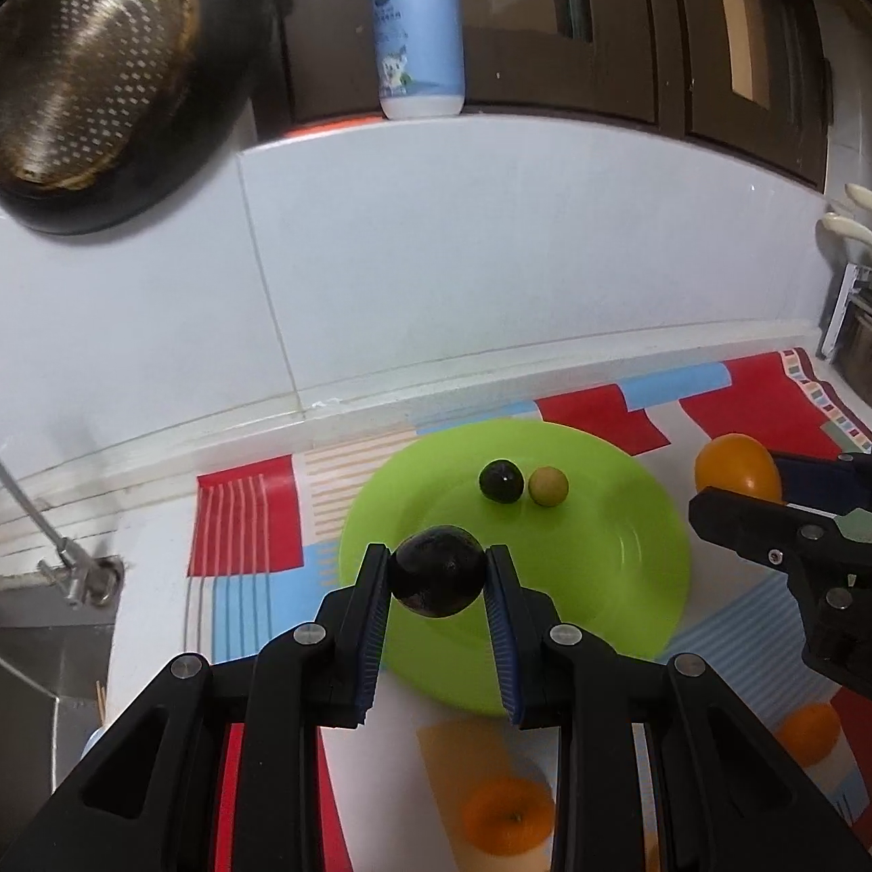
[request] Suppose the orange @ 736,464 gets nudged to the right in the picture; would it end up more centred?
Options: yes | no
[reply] no
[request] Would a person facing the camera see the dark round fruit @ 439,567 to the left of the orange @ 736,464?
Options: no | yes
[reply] no
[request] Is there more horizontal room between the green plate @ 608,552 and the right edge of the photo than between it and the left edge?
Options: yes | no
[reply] no
